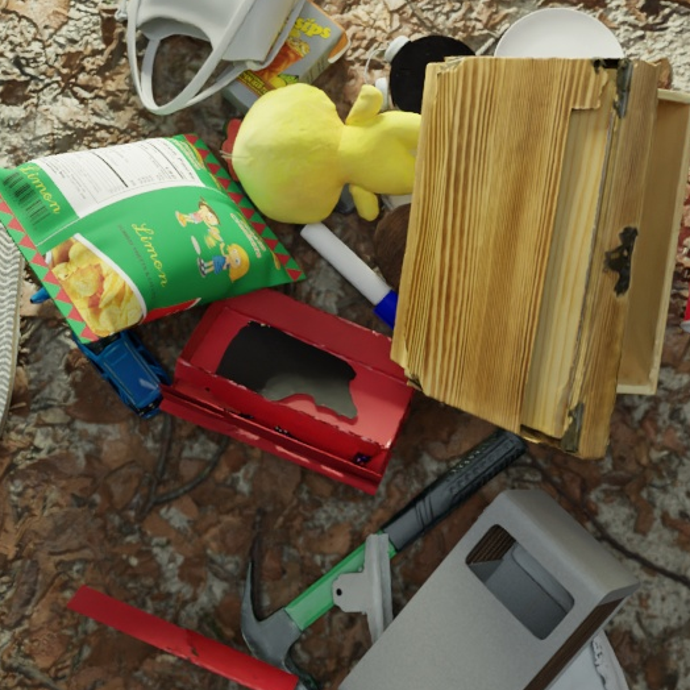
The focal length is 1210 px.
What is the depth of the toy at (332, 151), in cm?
114.0
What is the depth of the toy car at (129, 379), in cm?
115.6
